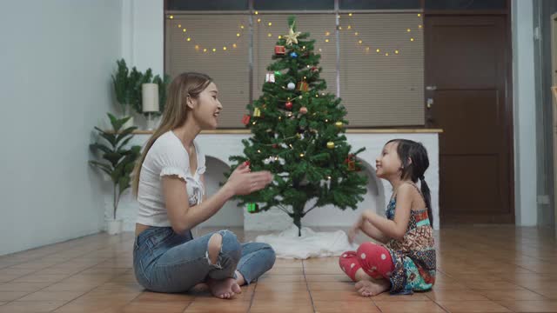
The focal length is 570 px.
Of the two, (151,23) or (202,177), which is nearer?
(202,177)

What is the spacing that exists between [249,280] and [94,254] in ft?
5.98

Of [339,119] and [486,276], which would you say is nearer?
[486,276]

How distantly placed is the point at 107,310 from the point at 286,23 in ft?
17.7

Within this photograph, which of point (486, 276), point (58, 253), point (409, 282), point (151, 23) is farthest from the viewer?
point (151, 23)

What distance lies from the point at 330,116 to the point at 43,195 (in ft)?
7.84

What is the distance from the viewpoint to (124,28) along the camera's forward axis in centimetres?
676

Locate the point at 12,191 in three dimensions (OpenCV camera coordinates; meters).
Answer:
(-1.91, 0.25, 4.07)

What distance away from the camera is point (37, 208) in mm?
4465

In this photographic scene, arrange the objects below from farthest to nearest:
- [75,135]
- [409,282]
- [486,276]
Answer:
[75,135] > [486,276] > [409,282]

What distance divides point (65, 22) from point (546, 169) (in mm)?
5426

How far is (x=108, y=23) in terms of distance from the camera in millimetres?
6254

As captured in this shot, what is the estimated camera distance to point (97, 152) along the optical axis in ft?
19.1

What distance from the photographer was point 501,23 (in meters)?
7.03

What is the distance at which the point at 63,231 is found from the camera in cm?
495

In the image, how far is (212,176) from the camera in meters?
6.80

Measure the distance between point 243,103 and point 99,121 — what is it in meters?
1.83

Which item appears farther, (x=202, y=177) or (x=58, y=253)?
(x=58, y=253)

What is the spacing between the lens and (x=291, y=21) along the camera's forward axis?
4.56 meters

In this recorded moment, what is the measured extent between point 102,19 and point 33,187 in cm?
237

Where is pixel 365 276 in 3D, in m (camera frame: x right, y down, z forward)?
(0.41, 0.57, 2.70)

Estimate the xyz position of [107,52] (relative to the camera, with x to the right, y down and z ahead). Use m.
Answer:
(-1.87, -1.14, 6.19)

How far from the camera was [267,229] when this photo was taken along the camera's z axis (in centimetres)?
621
